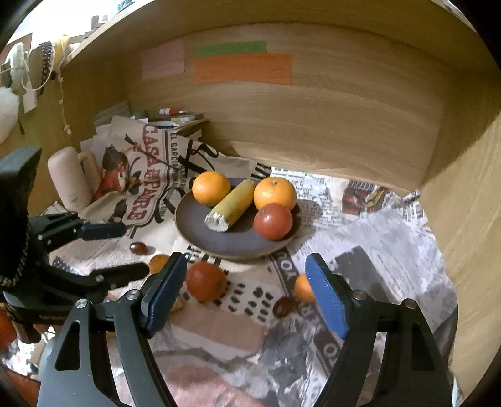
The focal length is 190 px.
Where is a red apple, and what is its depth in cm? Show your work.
Location: (272, 221)
Endpoints: (257, 212), (290, 231)
Apparent size = sqrt((290 - 257)^2 + (231 - 212)^2) = 38 px
Real size: about 5.0 cm
Depth = focal length * real size / apparent size = 190 * 5.0 / 38 = 25.0 cm
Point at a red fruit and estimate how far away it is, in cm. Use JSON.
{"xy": [205, 282], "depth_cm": 18.2}
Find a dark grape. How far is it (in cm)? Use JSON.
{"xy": [283, 307], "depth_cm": 18.0}
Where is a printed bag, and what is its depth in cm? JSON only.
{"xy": [147, 175], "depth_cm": 36.7}
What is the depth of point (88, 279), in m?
0.100
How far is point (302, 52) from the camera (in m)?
0.251
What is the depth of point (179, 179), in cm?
39.3
